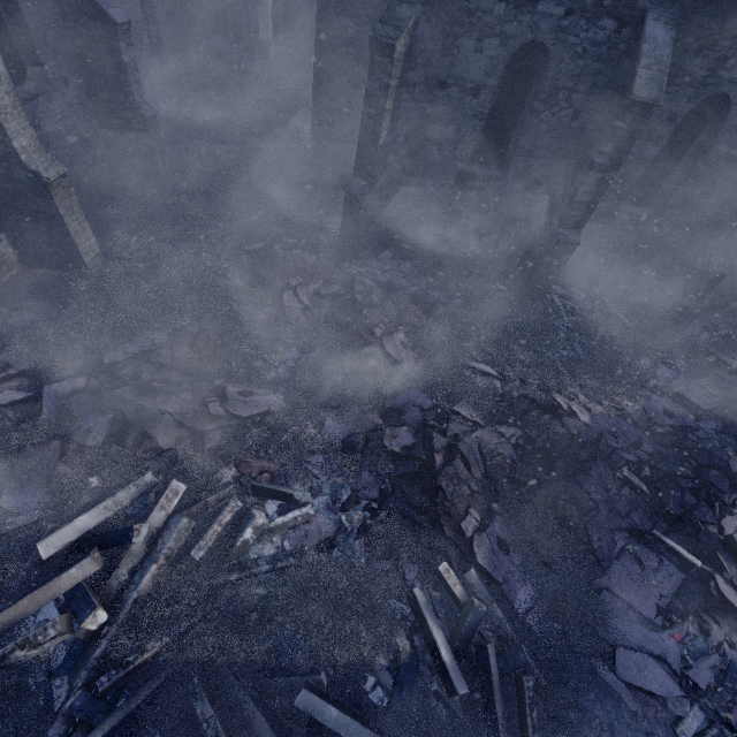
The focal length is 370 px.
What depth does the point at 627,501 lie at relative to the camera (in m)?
6.54

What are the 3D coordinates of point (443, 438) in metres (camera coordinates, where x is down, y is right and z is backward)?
(1.21, 1.31, -6.42)

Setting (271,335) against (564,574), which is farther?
(271,335)

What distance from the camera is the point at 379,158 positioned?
833cm

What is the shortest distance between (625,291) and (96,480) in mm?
14392

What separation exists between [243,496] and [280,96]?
56.0 ft

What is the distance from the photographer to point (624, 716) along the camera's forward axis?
4.83m

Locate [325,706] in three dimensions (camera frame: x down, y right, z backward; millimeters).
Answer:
(3780, -483, -4121)

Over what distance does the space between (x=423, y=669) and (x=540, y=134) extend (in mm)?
10724

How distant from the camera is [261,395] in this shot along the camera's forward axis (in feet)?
22.1

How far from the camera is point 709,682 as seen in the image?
5.13 meters

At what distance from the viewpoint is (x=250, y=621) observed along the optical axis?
474 centimetres

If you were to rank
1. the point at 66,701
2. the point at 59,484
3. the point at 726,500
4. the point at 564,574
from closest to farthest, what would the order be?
the point at 66,701 < the point at 59,484 < the point at 564,574 < the point at 726,500

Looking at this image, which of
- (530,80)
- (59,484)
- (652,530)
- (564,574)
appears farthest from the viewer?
(530,80)

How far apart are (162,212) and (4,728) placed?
10540mm

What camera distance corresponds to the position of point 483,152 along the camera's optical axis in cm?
934

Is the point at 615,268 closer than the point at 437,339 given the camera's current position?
No

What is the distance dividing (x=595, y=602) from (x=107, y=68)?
49.7 ft

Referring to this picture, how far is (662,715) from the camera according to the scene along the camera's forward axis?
4883 millimetres

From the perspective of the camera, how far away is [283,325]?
829 cm

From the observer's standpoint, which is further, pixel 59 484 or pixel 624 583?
pixel 624 583

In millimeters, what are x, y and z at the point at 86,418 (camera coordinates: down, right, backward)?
(784, -4405, -5766)

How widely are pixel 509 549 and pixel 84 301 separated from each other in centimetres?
911
